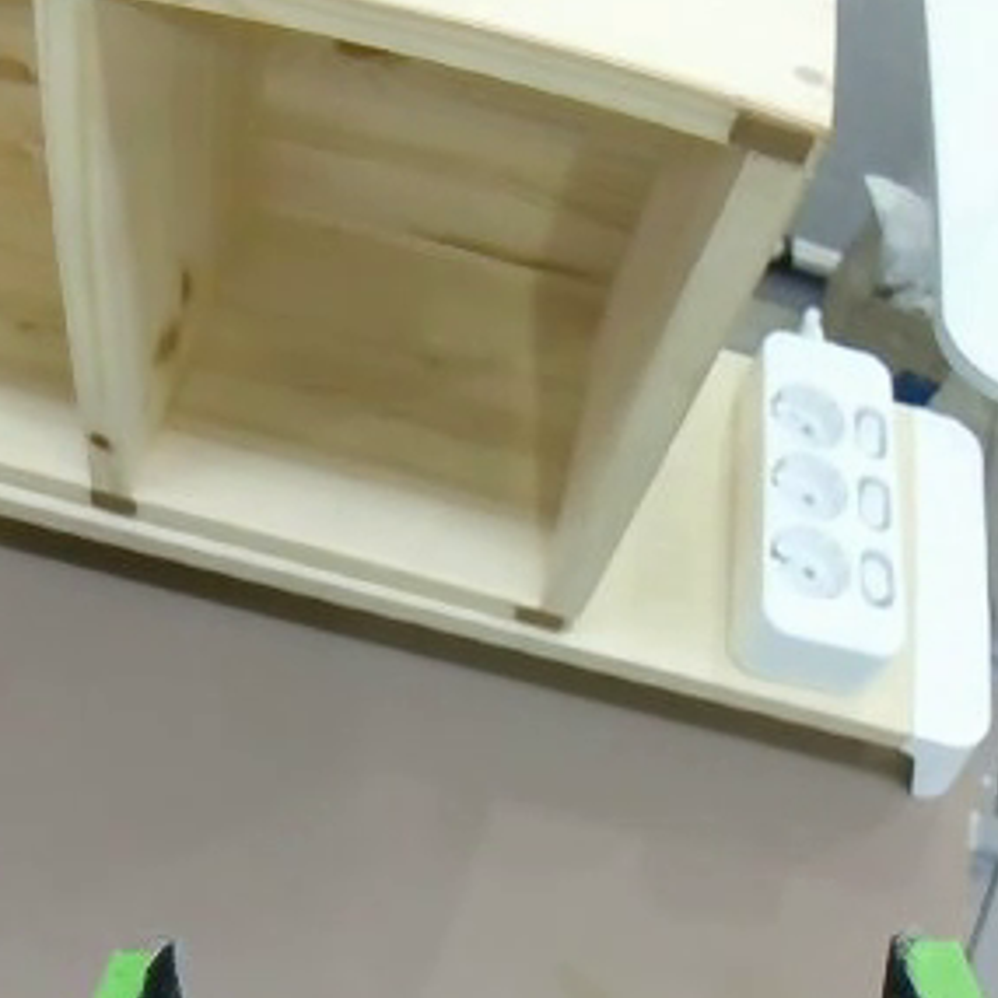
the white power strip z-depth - 58 cm
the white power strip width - 8 cm
